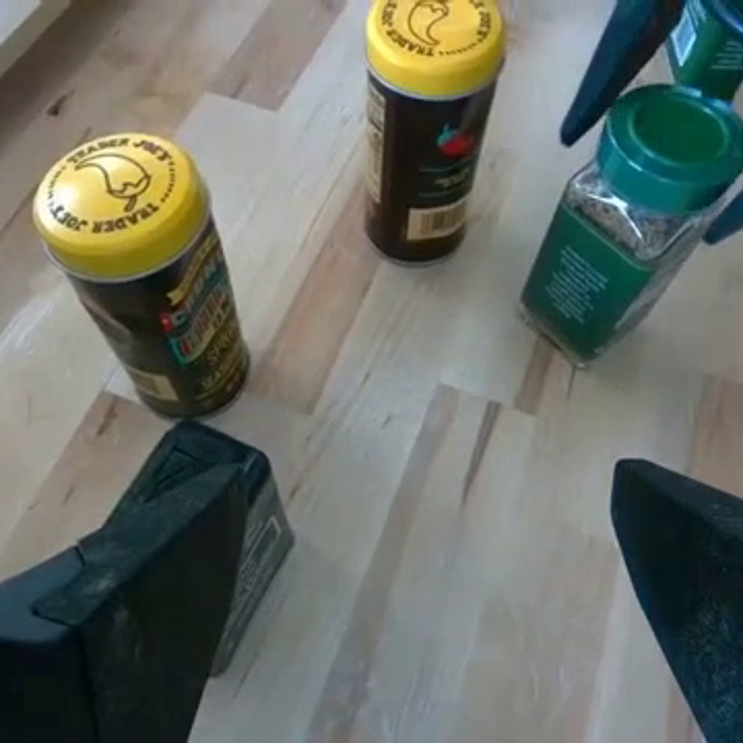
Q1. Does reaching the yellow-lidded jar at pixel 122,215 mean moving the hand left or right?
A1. I'm going with left.

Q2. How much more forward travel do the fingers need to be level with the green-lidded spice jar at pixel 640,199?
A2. 11.5 cm more.

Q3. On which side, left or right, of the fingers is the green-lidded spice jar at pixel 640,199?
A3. It's right for the green-lidded spice jar at pixel 640,199.

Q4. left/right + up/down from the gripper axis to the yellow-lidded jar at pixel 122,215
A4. The sideways and vertical offset from the gripper's axis to the yellow-lidded jar at pixel 122,215 is 7.6 cm left and 3.5 cm up.

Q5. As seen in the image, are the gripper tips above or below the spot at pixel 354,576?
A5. The gripper tips appear above the spot at pixel 354,576 in the image.

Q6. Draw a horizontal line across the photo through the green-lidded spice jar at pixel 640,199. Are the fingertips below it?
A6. Yes.

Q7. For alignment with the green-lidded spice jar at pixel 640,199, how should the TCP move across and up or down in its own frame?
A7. Aligning the claw with the green-lidded spice jar at pixel 640,199 in the gripper's frame takes 7.6 cm right and 3.7 cm up.

